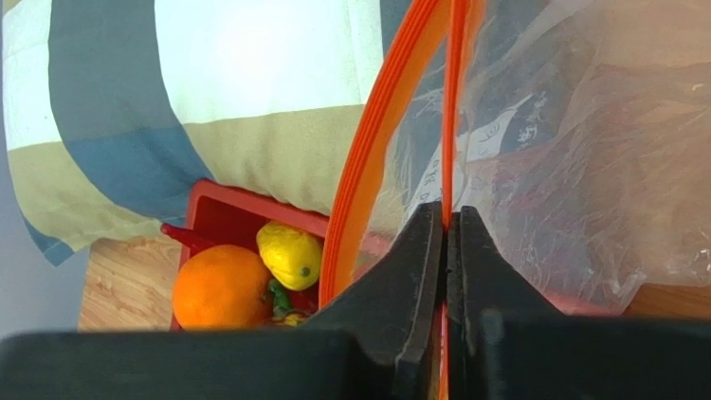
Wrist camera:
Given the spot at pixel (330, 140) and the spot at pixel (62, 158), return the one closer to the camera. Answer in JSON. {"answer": "spot at pixel (330, 140)"}
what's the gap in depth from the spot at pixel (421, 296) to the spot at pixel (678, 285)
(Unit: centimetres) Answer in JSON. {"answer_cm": 25.1}
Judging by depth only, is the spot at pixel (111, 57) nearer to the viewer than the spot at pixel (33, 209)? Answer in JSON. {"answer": true}
